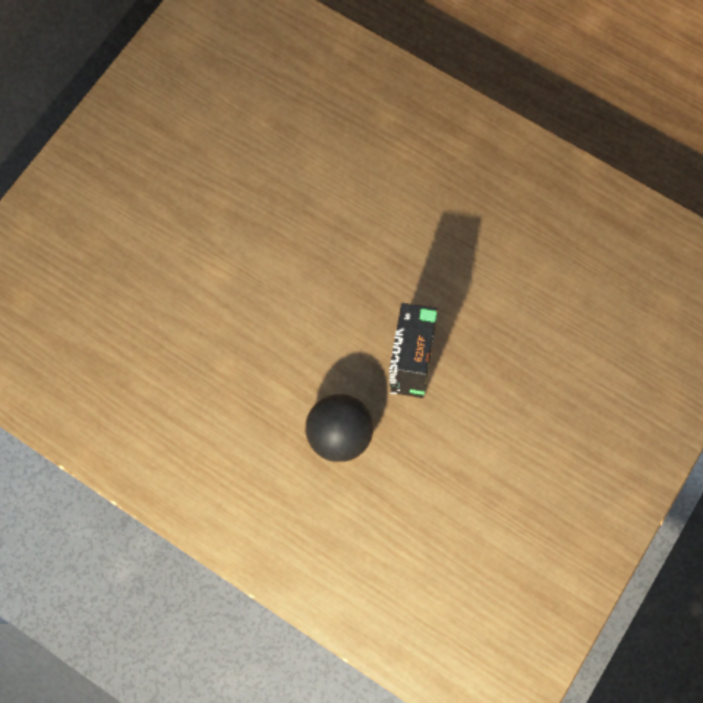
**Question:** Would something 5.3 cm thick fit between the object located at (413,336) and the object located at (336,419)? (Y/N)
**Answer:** N

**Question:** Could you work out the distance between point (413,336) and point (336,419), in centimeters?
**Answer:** 10.7

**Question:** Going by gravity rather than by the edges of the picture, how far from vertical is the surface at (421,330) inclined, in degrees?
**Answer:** 90

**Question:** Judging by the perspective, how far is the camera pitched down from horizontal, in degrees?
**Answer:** 74

